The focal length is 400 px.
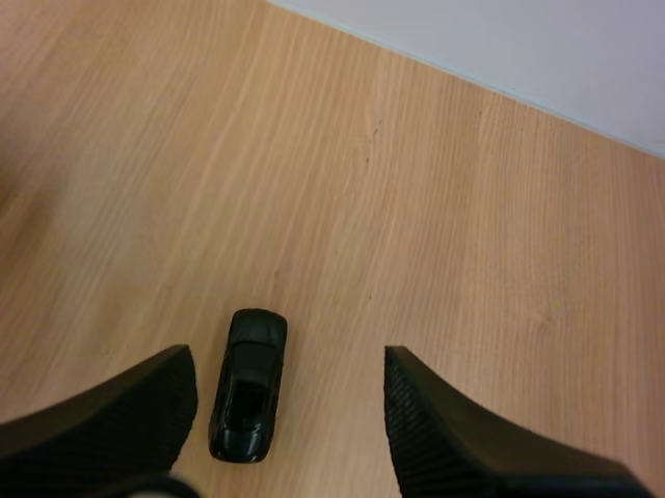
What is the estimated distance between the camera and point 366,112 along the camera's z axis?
26.7 cm

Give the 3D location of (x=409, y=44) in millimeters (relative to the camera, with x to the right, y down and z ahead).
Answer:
(53, -149, 284)

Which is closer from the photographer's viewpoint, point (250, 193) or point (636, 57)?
point (250, 193)

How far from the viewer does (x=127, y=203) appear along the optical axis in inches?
8.30

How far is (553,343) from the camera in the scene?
24.5cm

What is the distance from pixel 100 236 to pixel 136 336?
5.5cm

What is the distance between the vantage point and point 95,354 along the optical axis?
7.29 inches

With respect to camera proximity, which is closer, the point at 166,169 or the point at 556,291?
the point at 166,169

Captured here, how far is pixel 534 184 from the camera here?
282mm

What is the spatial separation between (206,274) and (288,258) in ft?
0.144

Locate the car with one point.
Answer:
(250, 387)

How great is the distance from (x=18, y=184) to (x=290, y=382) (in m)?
0.170

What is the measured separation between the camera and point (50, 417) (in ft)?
0.243

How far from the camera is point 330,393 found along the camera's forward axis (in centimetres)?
20.5

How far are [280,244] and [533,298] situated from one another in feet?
0.530

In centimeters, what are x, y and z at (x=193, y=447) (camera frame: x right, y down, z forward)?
(-6.5, 8.9, 18.3)

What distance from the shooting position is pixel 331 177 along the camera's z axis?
245 millimetres

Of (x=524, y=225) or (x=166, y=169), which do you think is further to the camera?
(x=524, y=225)
